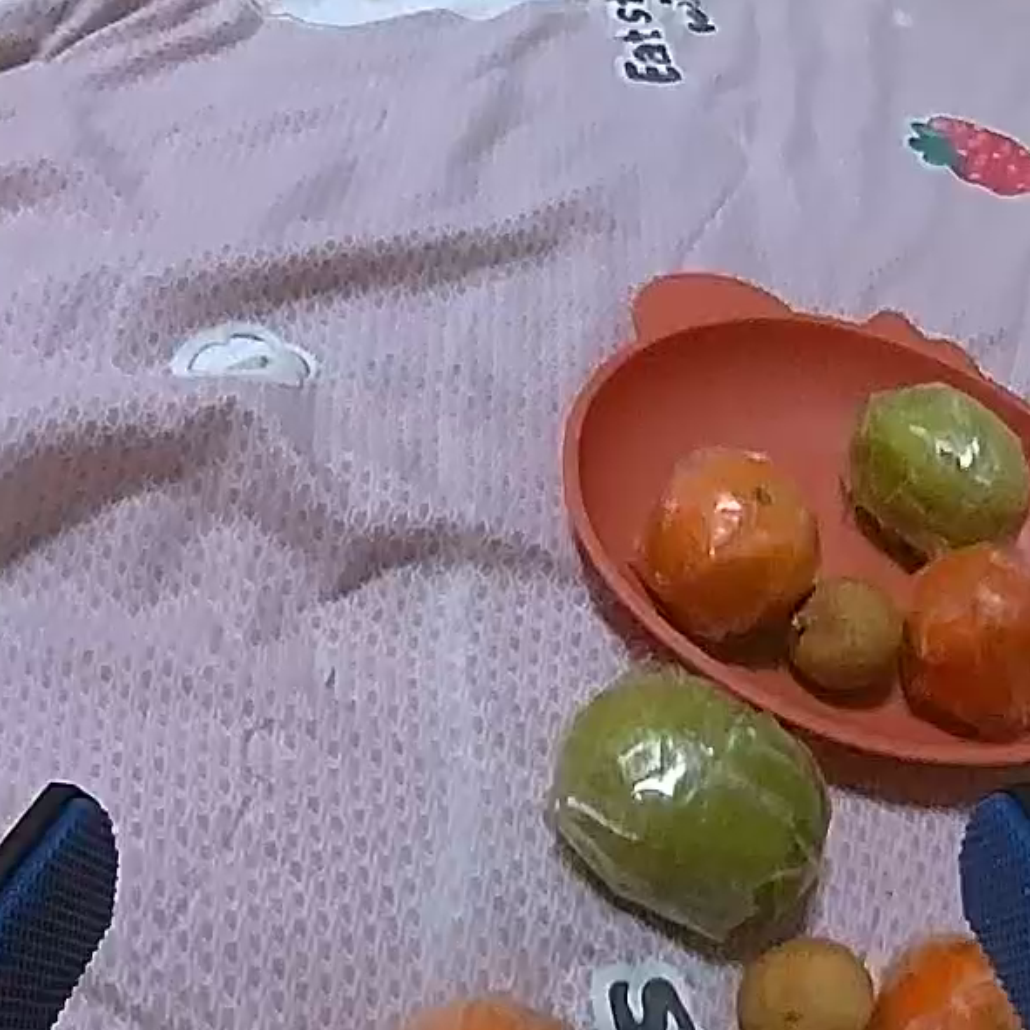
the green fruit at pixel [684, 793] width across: 5.4 cm.
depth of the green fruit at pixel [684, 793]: 18.4 cm.
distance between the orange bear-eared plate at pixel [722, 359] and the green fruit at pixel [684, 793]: 14.2 cm.
